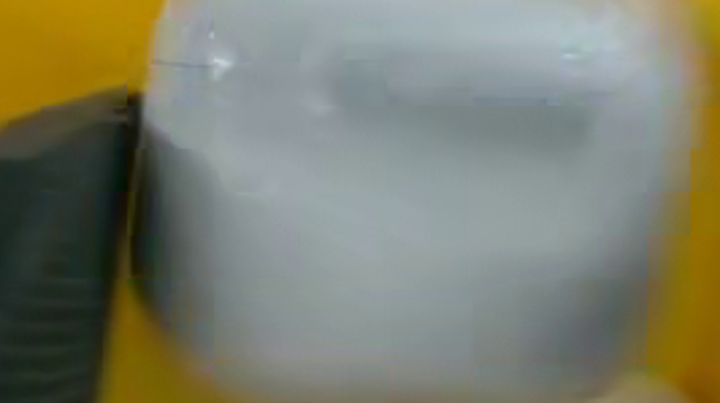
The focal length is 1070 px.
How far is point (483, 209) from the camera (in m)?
0.090
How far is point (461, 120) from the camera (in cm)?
8.8
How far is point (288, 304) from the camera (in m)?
0.089
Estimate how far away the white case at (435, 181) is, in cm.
9.2
